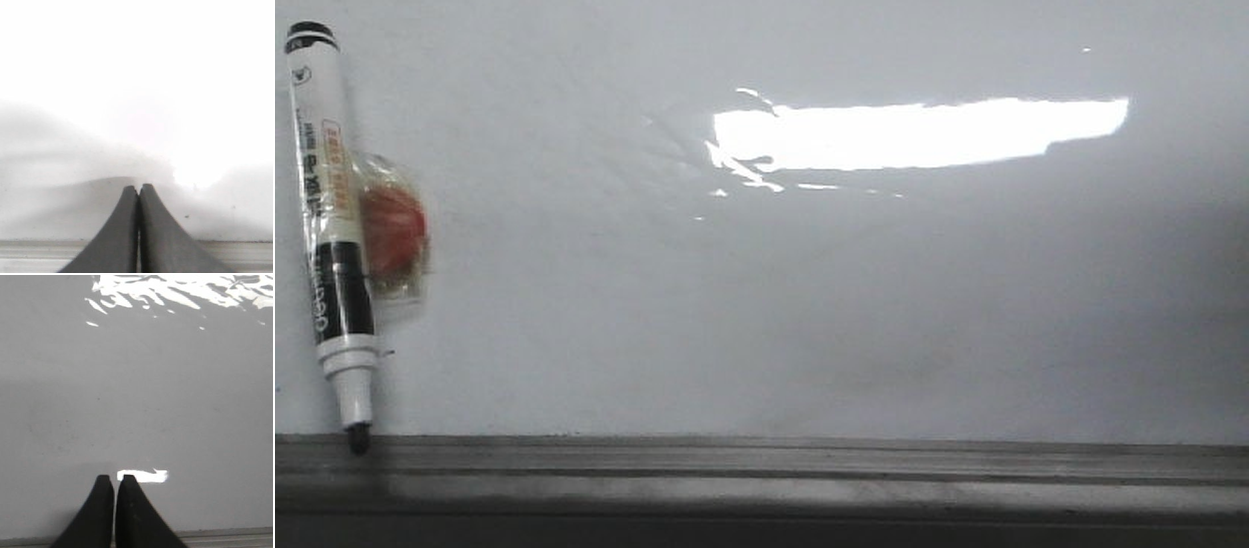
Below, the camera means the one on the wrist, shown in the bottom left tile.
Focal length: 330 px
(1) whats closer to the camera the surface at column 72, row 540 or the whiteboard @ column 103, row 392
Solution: The surface at column 72, row 540
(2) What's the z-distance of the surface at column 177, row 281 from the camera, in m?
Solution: 0.166 m
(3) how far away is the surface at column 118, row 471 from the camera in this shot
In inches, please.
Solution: 6.1 in
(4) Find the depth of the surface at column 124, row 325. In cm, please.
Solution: 16.0 cm
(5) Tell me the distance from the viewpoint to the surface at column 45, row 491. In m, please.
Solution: 0.149 m
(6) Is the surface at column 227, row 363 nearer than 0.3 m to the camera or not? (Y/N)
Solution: Y
